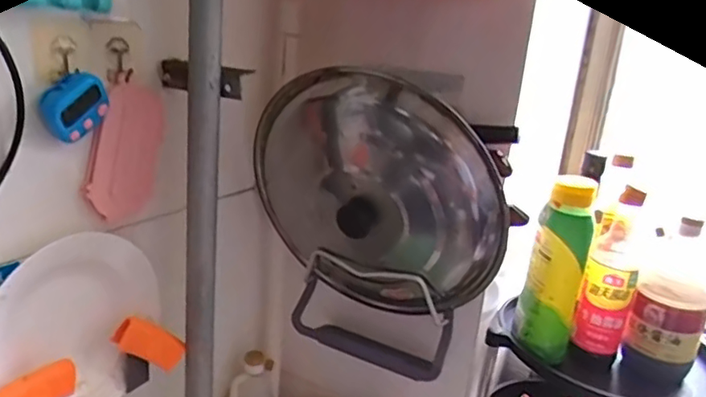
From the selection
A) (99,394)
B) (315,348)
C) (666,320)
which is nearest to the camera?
(99,394)

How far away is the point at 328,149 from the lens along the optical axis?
0.739m

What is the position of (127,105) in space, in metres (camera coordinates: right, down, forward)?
(-0.233, -0.096, 0.595)

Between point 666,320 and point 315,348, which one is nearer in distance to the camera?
point 666,320

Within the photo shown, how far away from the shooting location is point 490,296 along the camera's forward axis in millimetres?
944

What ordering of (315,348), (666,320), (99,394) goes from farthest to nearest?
1. (315,348)
2. (666,320)
3. (99,394)

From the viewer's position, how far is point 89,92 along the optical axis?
0.537 meters

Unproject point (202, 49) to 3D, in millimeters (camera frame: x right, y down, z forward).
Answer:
(-148, -146, 564)

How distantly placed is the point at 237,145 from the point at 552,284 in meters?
0.447

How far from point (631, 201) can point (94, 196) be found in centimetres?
61.9

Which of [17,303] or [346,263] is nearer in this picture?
[17,303]

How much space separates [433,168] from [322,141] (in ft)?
0.479

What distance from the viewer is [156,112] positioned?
630mm

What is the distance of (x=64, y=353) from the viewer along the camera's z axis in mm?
586

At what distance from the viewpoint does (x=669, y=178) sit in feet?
2.007

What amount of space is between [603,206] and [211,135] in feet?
1.677

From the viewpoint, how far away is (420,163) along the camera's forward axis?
713mm

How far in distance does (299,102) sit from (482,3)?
24.3cm

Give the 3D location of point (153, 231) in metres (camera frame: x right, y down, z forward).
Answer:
(-0.225, 0.037, 0.648)

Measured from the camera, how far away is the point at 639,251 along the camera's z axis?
0.812 metres

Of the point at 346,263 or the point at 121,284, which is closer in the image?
the point at 121,284

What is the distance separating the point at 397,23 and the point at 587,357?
52.4 cm

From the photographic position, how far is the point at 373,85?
0.682 metres
